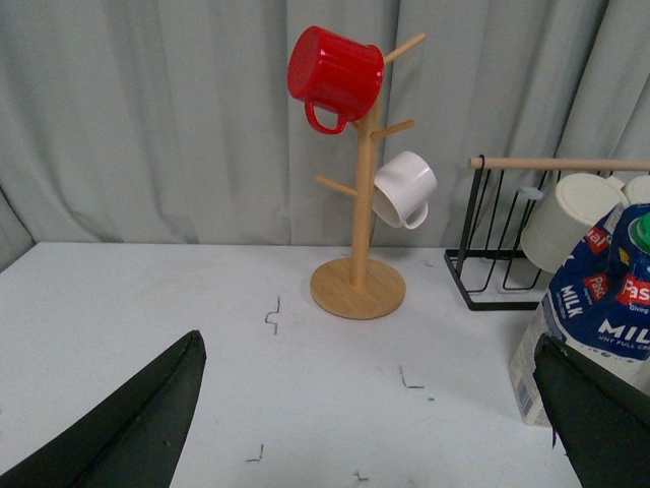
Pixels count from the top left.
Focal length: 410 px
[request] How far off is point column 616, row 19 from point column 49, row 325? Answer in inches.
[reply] 29.0 inches or so.
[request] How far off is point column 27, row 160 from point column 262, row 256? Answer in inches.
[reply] 13.4 inches or so.
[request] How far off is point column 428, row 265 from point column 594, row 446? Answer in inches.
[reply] 21.0 inches or so.
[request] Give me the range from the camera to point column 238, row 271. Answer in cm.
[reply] 58.5 centimetres from the camera.
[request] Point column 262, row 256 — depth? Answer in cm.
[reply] 62.2 centimetres.
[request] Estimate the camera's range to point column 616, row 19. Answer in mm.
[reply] It's 440 millimetres away.
